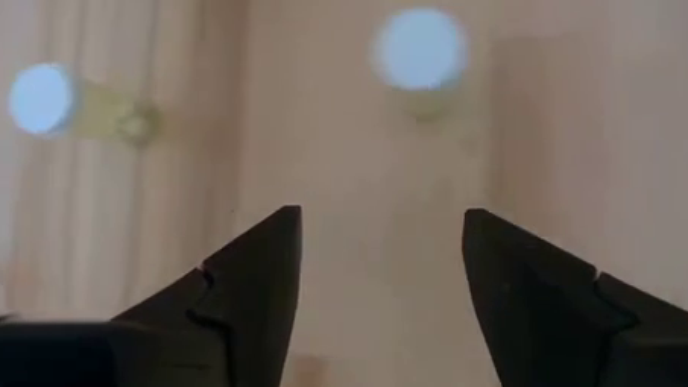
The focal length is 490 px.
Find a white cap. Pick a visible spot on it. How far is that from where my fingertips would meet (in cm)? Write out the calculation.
Where the fingertips would meet: pixel (392, 236), depth ≈ 11.0 cm
White cap: pixel (44, 94), depth ≈ 17.8 cm
Ahead = object depth - fingertip depth = 17.8 - 11.0 = 6.8 cm
Right of the fingertips ≈ -12.0 cm
Down from the fingertips ≈ -3.9 cm
Total distance = √(ahead² + right² + down²) = √(6.8² + (-12.0)² + (-3.9)²) = 14.3 cm
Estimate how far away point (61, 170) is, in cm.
24.2
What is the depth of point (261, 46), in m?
0.231
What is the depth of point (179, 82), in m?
0.236
